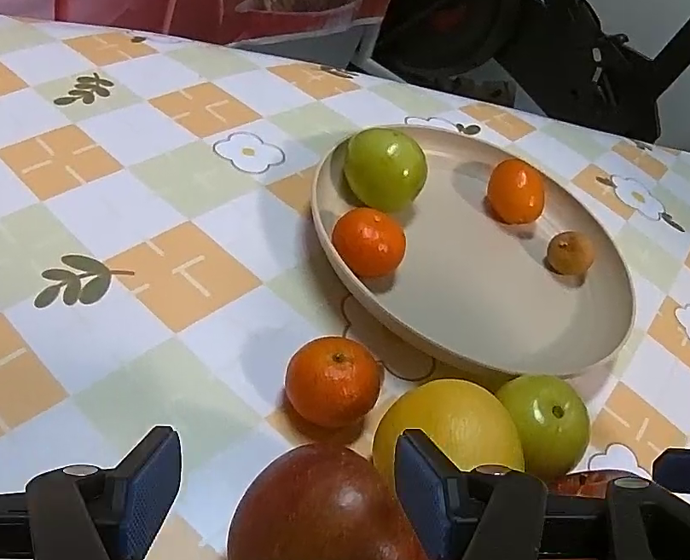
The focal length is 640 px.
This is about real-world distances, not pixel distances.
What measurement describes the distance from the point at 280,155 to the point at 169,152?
0.226 feet

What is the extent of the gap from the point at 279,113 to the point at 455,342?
20.7 centimetres

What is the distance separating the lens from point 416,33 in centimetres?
143.5

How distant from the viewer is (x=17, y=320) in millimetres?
254

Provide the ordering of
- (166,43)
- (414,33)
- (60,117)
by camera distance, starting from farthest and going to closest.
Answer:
(414,33)
(166,43)
(60,117)

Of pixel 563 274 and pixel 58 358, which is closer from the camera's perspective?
pixel 58 358

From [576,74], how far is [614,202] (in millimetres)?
914

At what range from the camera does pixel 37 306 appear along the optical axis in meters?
0.26

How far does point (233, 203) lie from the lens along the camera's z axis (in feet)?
1.14

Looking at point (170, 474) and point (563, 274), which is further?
point (563, 274)

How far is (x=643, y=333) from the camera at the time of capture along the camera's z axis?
0.37 meters

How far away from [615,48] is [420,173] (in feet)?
2.85

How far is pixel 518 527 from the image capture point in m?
0.09

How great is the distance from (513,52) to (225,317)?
1.27m

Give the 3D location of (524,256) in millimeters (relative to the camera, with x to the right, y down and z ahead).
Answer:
(110, -14, 382)

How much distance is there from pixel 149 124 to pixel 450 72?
1224 mm

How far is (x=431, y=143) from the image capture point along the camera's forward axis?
0.41 meters

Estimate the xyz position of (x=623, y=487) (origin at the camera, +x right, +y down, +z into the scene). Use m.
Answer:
(0.047, 0.034, 0.096)

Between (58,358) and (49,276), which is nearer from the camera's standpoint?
(58,358)

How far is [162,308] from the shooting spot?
28.3cm

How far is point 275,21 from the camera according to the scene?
112.6 centimetres

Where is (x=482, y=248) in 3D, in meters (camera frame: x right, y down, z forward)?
(0.082, -0.019, 0.376)

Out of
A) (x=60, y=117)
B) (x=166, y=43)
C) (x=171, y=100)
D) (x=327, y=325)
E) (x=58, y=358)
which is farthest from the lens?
(x=166, y=43)
